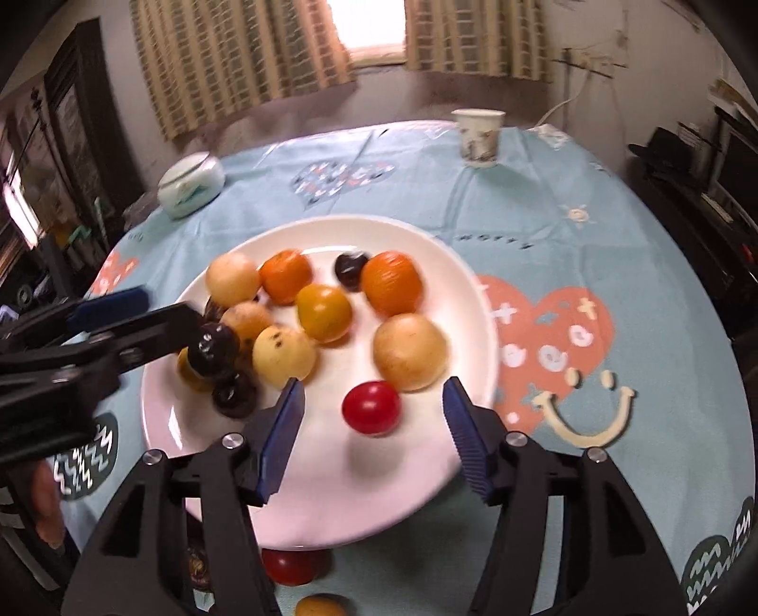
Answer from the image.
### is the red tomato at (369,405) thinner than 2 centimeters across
No.

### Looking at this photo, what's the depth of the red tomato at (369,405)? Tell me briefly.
Around 14.2 centimeters.

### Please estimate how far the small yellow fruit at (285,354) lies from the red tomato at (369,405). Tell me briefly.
Best guess: 5.8 centimeters.

